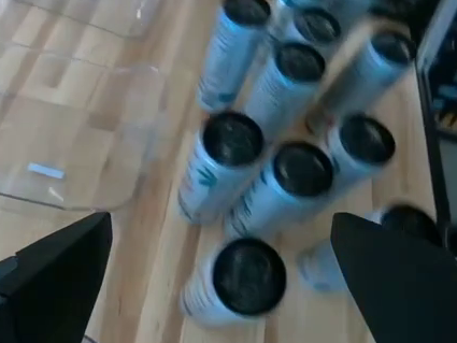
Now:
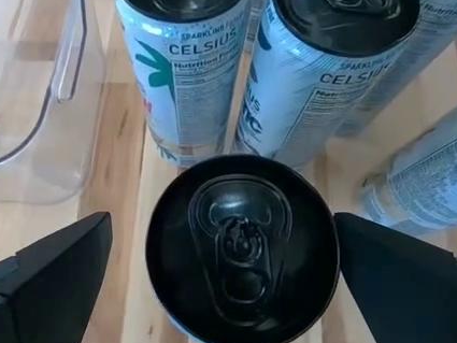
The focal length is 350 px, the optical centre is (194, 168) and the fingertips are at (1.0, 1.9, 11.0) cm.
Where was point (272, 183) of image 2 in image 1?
[263, 252]
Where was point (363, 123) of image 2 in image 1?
[307, 218]
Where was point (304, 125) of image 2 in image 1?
[275, 219]
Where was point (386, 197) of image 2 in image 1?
[314, 265]
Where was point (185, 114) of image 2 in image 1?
[211, 200]
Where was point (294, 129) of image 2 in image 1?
[270, 220]
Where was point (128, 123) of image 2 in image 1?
[159, 185]
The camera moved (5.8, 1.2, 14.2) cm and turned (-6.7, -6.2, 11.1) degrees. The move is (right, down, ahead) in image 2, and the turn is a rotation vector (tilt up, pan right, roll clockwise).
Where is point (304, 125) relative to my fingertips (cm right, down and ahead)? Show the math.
In image 1: (275, 219)
Lens distortion: small
Corrected for the turn = (275, 219) rotated by (6.7, 6.2, -11.1) degrees = (320, 158)
Shift in y = 158 - 125 = 33 px
Pixels from centre = 158 - 168 = -10 px
Depth = (focal length × move down - pixels from centre × move ahead) / shift = (350 × 1.2 - (-10) × 14.2) / 33 = (420 - (-142)) / 33 = 562 / 33 = 17.0 cm
Right of the camera = (x - centre x) × depth / focal length = (304 - 194) × 17.0 / 350 = 5.3 cm
Down from the camera = (y - centre y) × depth / focal length = (125 - 168) × 17.0 / 350 = -2.1 cm
From the fingertips = (right, down, depth) - fingertips = (5.3, -2.1, 17.0) - (1.0, 1.9, 11.0) = (4.3, -4.0, 6.0) cm
Is that point where the fingertips would close? no
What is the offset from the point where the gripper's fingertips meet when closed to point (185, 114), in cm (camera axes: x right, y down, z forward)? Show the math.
In image 1: (211, 200)
Lens distortion: small
Corrected for the turn = (211, 200) rotated by (6.7, 6.2, -11.1) degrees = (251, 152)
Shift in x = 251 - 185 = 66 px
Pixels from centre = 251 - 194 = 57 px
Depth = (focal length × move right - pixels from centre × move ahead) / shift = (350 × 5.8 - 57 × 14.2) / 66 = (2030 - 809.4) / 66 = 1220.6 / 66 = 18.5 cm
Right of the camera = (x - centre x) × depth / focal length = (185 - 194) × 18.5 / 350 = -0.5 cm
Down from the camera = (y - centre y) × depth / focal length = (114 - 168) × 18.5 / 350 = -2.9 cm
From the fingertips = (right, down, depth) - fingertips = (-0.5, -2.9, 18.5) - (1.0, 1.9, 11.0) = (-1.5, -4.8, 7.5) cm
Is that point where the fingertips would close? no
